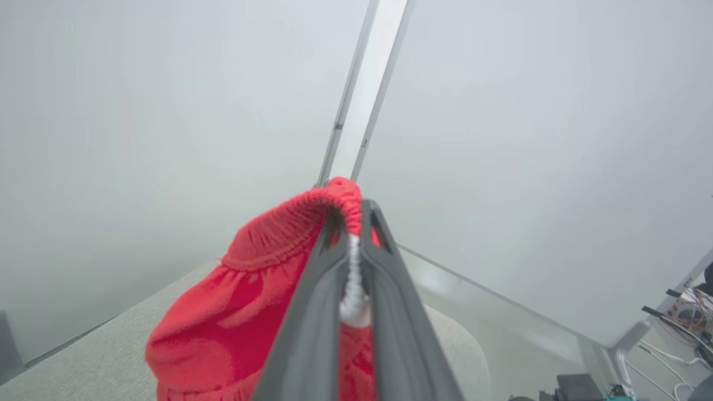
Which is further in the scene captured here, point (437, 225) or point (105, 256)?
point (437, 225)

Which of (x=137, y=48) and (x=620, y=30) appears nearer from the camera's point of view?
(x=137, y=48)

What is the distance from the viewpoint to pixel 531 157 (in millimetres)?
762

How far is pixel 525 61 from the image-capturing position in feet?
2.306

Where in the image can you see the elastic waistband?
(290, 222)

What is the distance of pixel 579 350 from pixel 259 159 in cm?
108.1

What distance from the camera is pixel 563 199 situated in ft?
2.512

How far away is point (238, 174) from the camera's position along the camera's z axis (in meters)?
0.786

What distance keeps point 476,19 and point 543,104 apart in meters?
0.274

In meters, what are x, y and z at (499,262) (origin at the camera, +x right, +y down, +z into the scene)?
(0.425, 0.184, 0.878)

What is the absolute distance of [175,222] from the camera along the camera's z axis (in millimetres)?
681

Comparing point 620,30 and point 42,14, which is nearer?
point 42,14

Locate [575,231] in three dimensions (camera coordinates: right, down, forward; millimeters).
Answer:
(587, 84, 777)

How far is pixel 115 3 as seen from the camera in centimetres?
40.3

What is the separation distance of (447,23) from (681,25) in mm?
509

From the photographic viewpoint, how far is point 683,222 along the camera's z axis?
68.2 centimetres

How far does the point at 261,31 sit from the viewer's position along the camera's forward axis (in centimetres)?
63.8

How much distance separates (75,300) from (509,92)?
3.445ft
